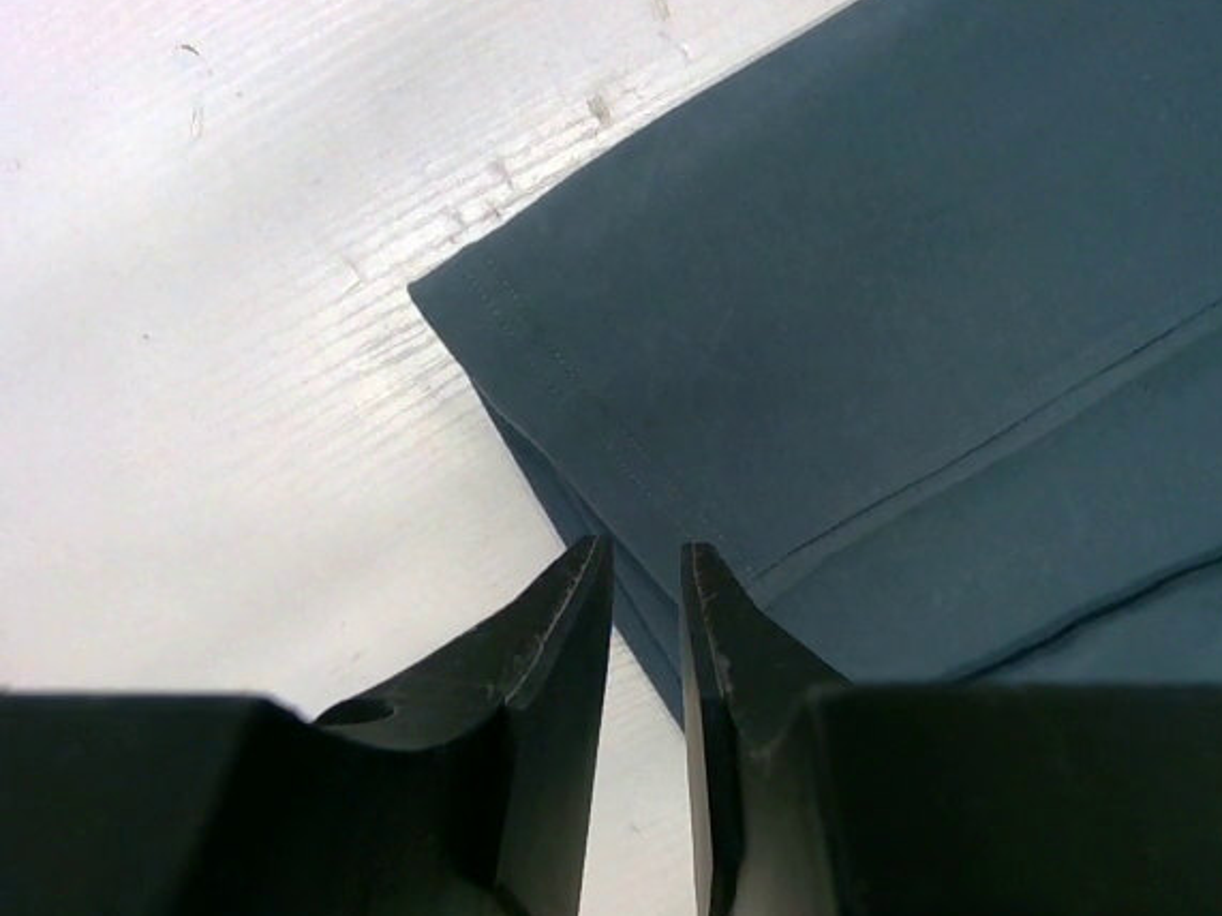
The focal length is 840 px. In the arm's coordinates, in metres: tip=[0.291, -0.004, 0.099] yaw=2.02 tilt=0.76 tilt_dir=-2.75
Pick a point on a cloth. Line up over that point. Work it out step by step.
Cloth: pixel (964, 319)
Spot straight below the gripper: (639, 487)
Error right in the image ~ 0.089 m
Error up in the image ~ 0.046 m
Image right, in the arm's axes = (cos(yaw), sin(yaw)) = (cos(2.02), sin(2.02)) = (-0.434, 0.901)
Image up, in the arm's axes = (-sin(yaw), cos(yaw)) = (-0.901, -0.434)
Move = error right * image right + error up * image up = 0.089 * (-0.434, 0.901) + 0.046 * (-0.901, -0.434) = (-0.080, 0.060) m
Goal = tip + move = (0.291, -0.004) + (-0.080, 0.060) = (0.211, 0.056) m
Length of the move = sqrt((-0.080)**2 + 0.060**2) = 0.100 m
Lined up already (within 0.02 m)? 0.100 >= 0.02, so no
